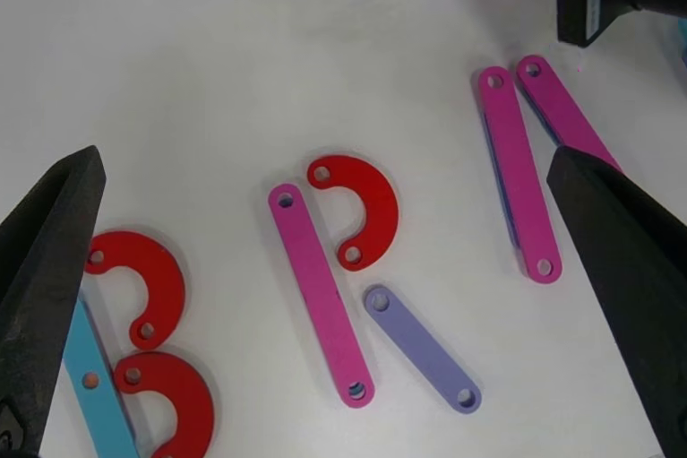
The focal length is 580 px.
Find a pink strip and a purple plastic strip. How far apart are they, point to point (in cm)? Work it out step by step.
Pink strip: pixel (285, 201), depth: about 33.7 cm
Purple plastic strip: pixel (428, 356), depth: about 32.6 cm
Gap across the image: about 11.9 cm
Depth gap = 33.7 - 32.6 = 1.1 cm
Distance = sqrt(gap across the image^2 + depth gap^2) = sqrt(11.9^2 + 1.1^2) = 12.0 cm
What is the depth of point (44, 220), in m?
0.099
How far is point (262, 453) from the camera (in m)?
0.320
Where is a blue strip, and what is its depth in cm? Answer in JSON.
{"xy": [114, 441], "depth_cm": 30.8}
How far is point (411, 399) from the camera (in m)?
0.326
